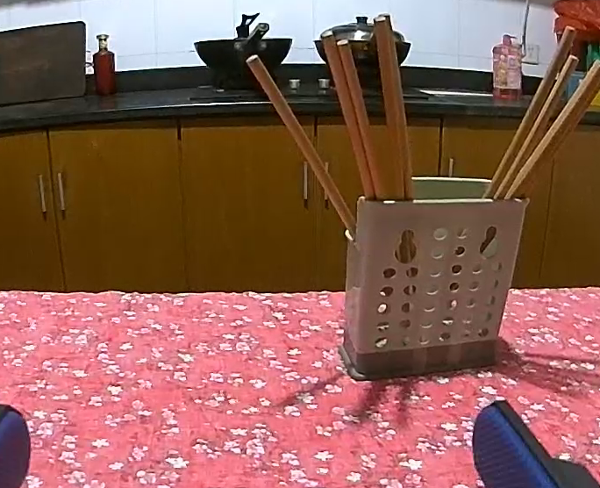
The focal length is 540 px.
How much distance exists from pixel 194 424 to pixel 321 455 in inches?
3.55

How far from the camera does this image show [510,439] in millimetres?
97

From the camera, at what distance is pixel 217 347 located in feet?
1.487

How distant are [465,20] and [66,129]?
1576 mm

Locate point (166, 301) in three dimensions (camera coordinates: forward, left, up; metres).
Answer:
(0.533, 0.135, -0.058)

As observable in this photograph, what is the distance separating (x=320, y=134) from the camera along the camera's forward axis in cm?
150.6

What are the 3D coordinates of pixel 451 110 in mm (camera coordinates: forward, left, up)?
(1526, -452, 396)

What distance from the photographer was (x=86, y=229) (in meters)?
1.493

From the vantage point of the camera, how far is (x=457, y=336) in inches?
16.41

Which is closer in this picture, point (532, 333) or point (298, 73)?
point (532, 333)

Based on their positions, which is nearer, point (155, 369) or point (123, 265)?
point (155, 369)

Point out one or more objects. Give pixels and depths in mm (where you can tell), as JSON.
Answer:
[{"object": "red floral tablecloth", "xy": [168, 479], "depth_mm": 294}, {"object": "dark countertop", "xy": [168, 97]}, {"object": "beige perforated utensil holder", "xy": [427, 286], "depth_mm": 394}]

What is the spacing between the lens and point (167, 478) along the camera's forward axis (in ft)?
0.964

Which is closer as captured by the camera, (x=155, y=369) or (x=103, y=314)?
(x=155, y=369)

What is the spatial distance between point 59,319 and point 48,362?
8.3 centimetres

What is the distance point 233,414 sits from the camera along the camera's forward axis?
364mm

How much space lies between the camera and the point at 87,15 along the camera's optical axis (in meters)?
1.811

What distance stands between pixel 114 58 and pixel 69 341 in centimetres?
165.7
